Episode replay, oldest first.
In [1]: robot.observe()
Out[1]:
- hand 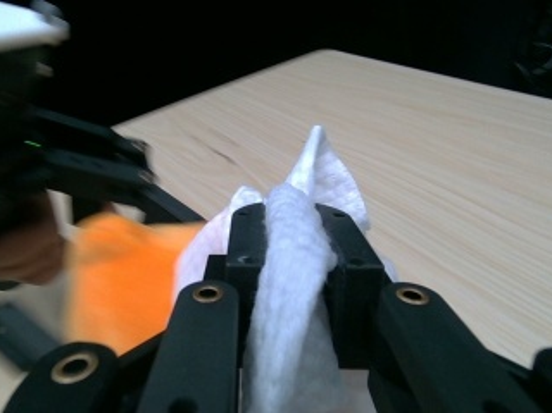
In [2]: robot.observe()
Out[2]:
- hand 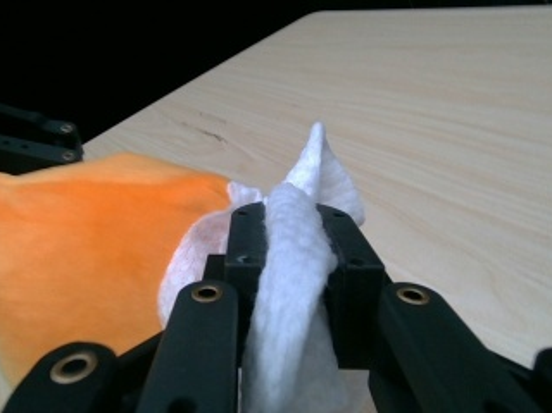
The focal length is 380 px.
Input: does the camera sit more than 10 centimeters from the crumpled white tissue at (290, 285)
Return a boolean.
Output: False
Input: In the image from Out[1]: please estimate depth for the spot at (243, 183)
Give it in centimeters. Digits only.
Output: 36.6
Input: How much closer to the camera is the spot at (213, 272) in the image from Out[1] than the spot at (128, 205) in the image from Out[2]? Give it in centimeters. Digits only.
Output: 3.8
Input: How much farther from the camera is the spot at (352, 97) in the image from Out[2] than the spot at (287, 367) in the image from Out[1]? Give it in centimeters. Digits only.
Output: 30.6
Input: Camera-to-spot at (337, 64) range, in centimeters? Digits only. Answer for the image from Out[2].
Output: 44.4
